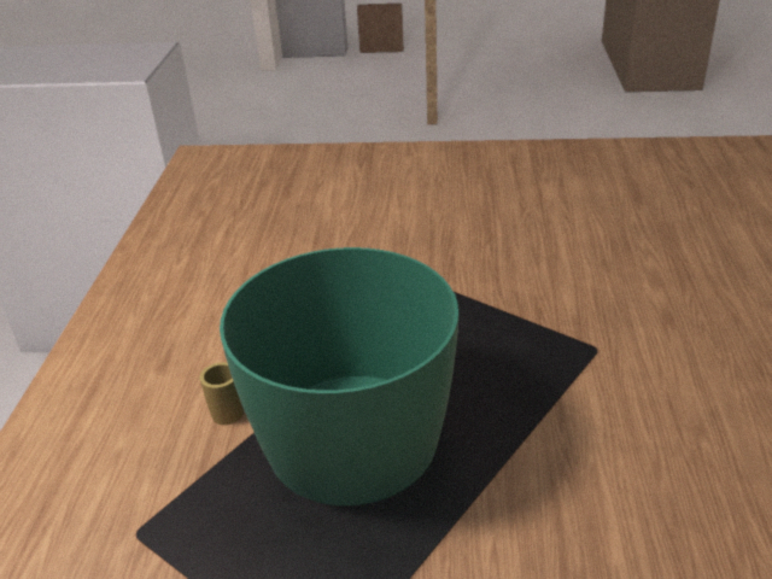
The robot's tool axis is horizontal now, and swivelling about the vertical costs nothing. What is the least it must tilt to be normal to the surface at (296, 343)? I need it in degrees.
9

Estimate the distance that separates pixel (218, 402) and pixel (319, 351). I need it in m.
0.112

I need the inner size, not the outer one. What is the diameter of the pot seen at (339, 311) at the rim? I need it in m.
0.197

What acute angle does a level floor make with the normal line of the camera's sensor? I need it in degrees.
36

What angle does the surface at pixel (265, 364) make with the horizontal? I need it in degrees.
81

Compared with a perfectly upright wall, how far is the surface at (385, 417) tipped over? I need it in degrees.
5

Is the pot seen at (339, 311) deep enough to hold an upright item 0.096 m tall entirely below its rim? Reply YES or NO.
YES

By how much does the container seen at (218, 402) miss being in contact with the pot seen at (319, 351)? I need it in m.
0.024

